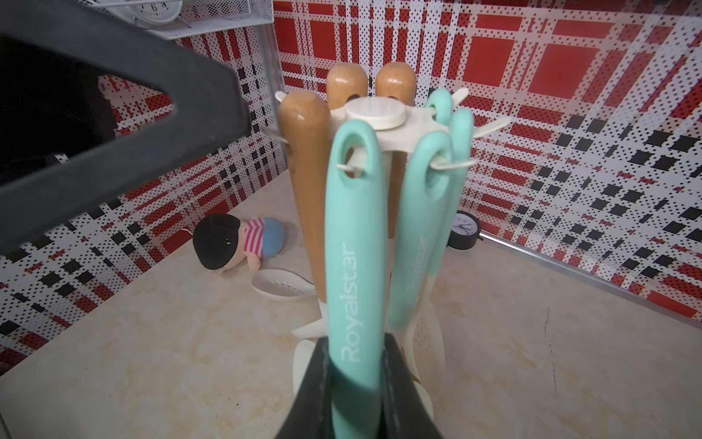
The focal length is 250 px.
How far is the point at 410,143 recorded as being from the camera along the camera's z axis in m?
0.10

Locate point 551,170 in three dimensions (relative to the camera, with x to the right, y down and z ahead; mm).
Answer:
(400, -86, 496)

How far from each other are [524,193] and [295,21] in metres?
0.65

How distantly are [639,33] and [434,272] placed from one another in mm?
480

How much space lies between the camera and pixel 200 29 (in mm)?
433

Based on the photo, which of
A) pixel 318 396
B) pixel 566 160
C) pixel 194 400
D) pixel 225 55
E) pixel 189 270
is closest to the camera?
pixel 318 396

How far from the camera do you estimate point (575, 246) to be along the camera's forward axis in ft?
1.82

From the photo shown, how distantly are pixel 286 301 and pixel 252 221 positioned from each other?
17.8 centimetres

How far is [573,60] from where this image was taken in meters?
0.39

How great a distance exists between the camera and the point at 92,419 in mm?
361

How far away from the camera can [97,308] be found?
478mm

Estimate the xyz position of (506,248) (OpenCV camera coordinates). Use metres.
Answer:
(0.368, 0.072, 0.589)

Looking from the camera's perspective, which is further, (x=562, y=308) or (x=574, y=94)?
(x=562, y=308)

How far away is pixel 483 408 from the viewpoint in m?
0.37

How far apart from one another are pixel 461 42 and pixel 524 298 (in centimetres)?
47.7

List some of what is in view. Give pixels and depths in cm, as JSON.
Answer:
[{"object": "striped doll", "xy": [235, 243], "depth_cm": 50.5}, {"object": "skimmer", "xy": [355, 266], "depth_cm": 7.5}, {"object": "kitchen utensil rack", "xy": [374, 110], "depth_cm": 10.3}]

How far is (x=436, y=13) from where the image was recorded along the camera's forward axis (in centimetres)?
44.2

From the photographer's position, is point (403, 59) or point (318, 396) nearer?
point (318, 396)
